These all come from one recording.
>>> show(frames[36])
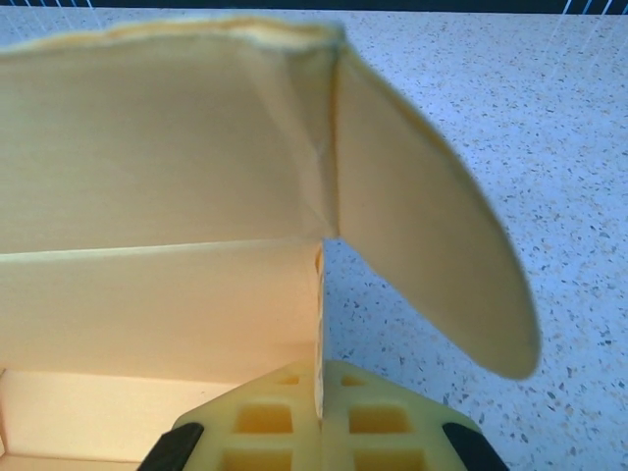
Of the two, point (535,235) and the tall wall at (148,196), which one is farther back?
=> Point (535,235).
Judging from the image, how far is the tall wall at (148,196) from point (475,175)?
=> 226 millimeters.
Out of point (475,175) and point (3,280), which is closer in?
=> Point (3,280).
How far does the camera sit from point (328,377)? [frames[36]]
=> 80 millimeters.
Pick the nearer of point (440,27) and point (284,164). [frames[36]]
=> Point (284,164).
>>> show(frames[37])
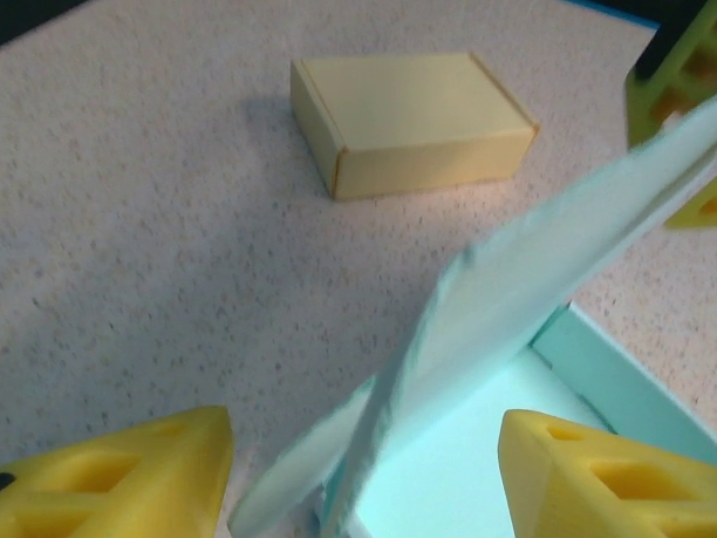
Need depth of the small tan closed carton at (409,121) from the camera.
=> 300 millimeters.
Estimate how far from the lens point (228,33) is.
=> 406 millimeters.
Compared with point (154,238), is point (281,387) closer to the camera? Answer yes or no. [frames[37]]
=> Yes.
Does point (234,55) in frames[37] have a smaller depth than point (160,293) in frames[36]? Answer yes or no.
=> No.
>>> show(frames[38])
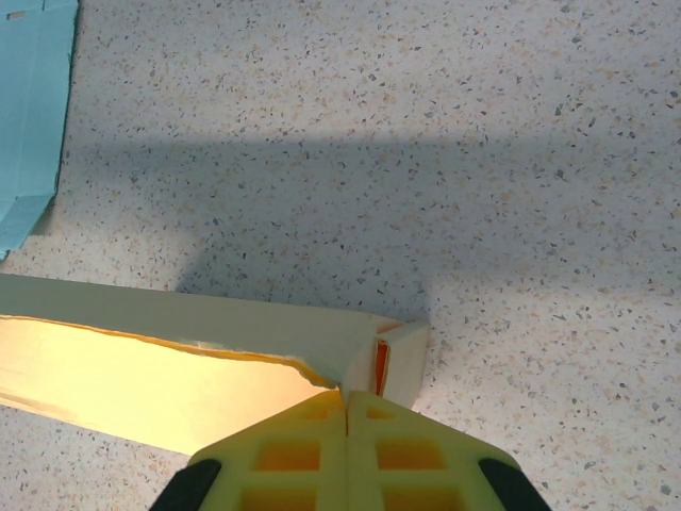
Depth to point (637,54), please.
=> 195 millimeters.
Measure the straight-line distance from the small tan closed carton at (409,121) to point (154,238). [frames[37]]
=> 176 millimeters.
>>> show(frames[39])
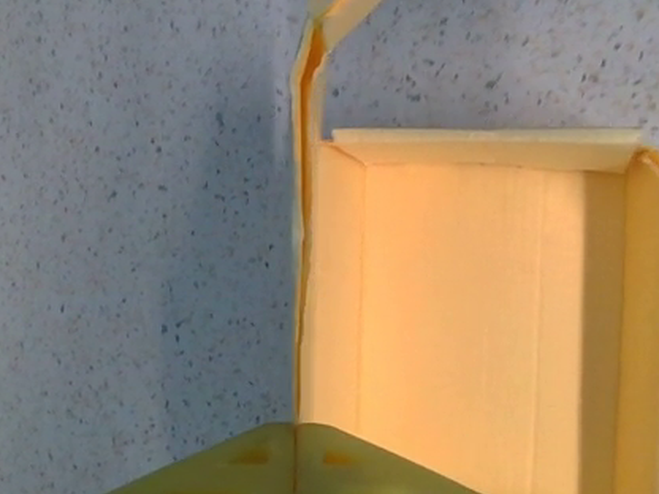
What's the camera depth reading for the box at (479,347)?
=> 249 millimeters.
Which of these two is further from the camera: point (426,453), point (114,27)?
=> Point (114,27).
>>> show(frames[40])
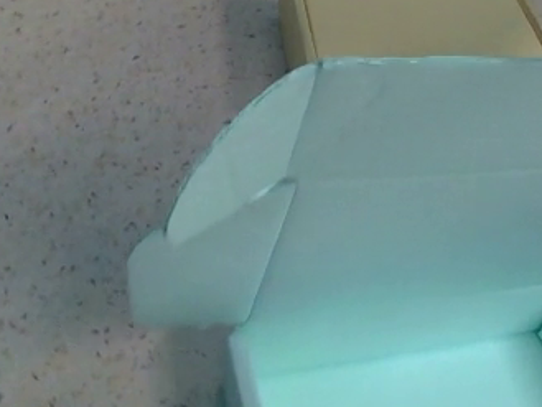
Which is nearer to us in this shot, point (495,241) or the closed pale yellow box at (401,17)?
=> Point (495,241).
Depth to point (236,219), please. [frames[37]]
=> 281 millimeters.
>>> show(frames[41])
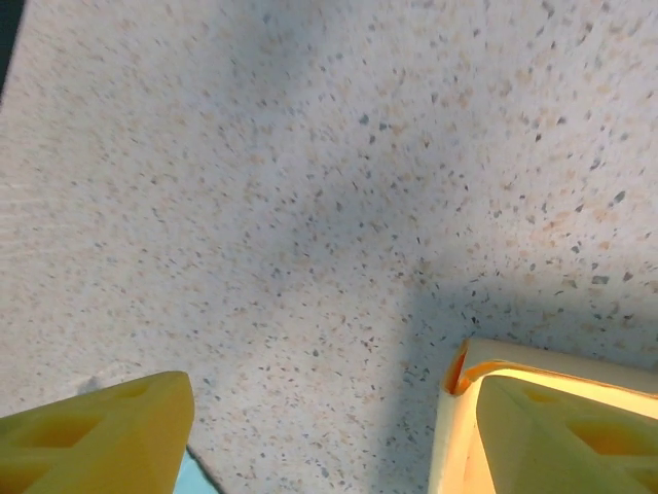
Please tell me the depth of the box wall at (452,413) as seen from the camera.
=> 123 millimeters.
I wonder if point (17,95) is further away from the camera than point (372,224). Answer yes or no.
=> Yes.
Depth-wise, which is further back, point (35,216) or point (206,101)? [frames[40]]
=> Point (206,101).
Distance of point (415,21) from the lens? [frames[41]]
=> 153 millimeters.
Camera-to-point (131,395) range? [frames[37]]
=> 211 millimeters.
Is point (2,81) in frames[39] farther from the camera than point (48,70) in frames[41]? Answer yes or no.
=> Yes.
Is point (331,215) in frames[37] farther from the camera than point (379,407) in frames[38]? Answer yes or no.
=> Yes.
